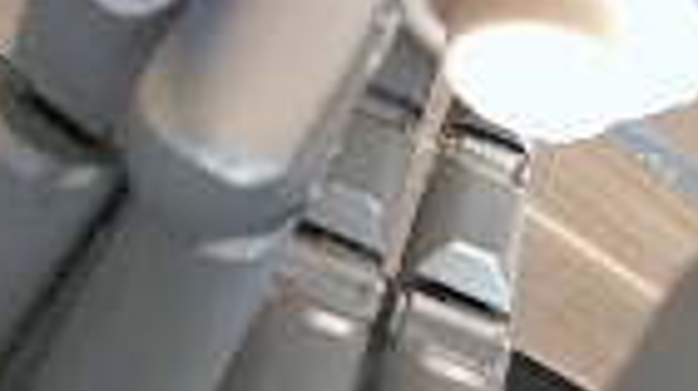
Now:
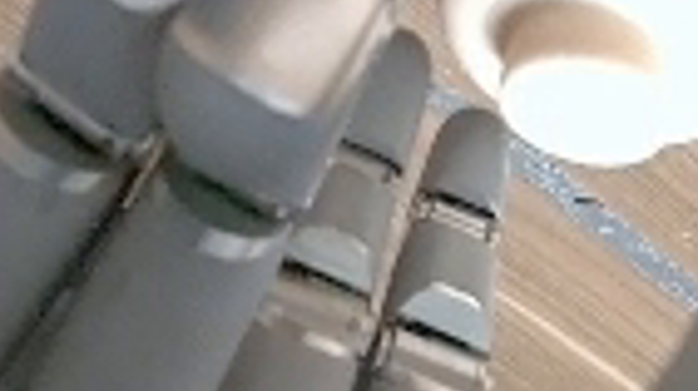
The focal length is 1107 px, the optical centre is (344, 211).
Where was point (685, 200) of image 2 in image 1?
hidden
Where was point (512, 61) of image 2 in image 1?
moved
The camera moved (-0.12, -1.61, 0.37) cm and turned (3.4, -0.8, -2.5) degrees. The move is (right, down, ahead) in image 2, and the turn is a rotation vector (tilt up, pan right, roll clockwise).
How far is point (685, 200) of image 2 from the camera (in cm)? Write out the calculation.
In image 1: hidden, so can't triangulate
Estimated depth: about 39.2 cm
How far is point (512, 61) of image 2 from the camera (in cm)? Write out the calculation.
In image 1: it moved, so can't triangulate
Estimated depth: about 14.9 cm
